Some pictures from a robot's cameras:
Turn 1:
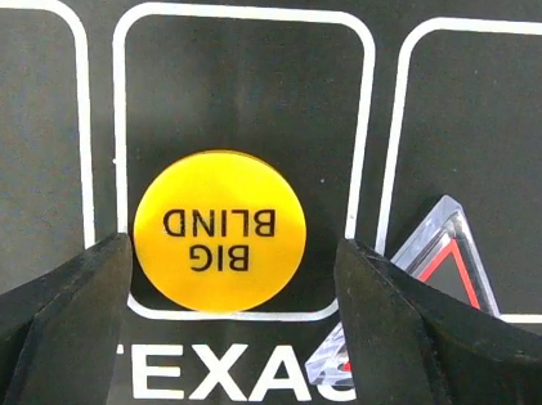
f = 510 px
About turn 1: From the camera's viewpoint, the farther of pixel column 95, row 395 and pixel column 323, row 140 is pixel column 323, row 140.
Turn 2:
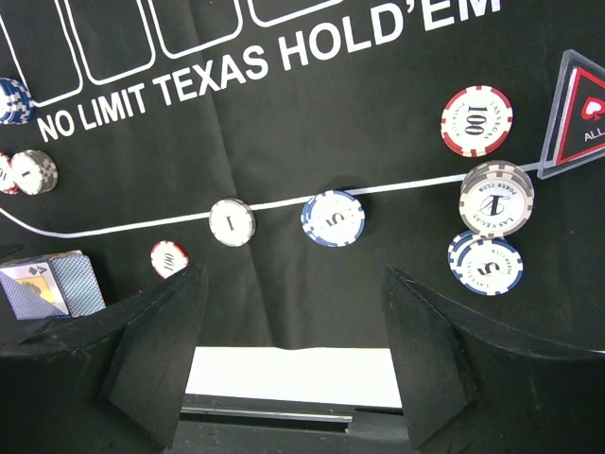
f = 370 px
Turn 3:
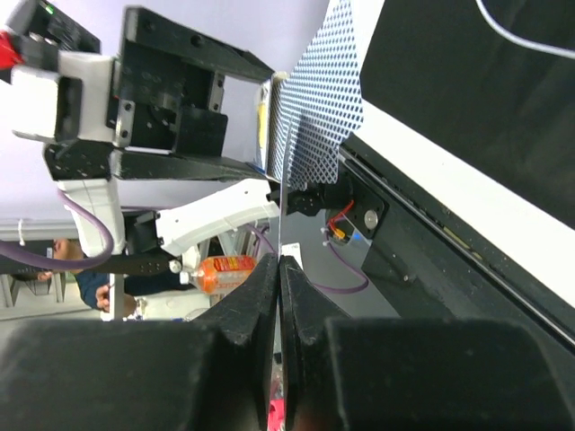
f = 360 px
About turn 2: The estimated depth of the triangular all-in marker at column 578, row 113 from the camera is 206 mm.
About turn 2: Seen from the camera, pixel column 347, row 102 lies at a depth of 253 mm.
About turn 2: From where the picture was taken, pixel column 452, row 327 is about 84 mm away.
